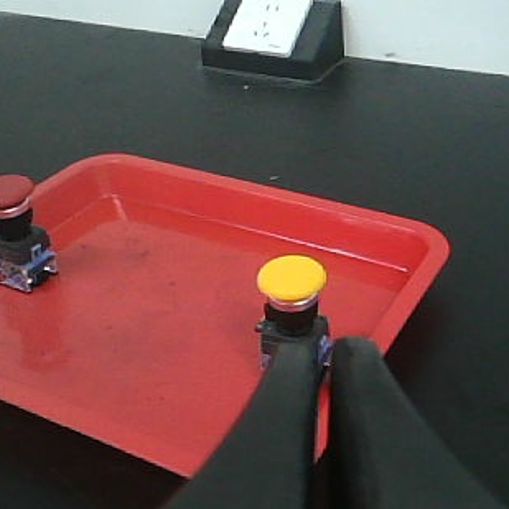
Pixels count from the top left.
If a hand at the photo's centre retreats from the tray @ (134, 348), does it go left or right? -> Right.
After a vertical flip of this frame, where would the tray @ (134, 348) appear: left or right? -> Left.
